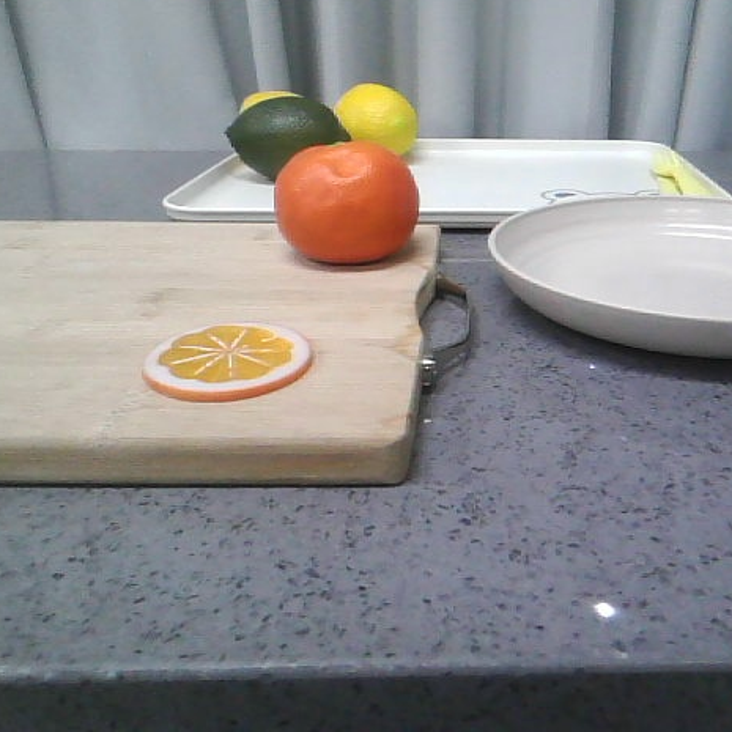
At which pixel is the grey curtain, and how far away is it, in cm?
(701, 62), 73.3 cm
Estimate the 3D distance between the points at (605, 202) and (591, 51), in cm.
33.1
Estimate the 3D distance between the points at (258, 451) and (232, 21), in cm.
68.4
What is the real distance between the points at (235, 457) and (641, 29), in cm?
65.6
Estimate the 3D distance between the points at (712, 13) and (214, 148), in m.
0.488
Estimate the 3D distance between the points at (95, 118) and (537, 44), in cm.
43.6
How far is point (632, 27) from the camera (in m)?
0.756
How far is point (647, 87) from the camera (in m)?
0.742
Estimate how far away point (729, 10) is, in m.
0.718
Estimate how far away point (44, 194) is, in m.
0.764
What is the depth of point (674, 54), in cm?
72.8
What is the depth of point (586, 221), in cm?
45.2
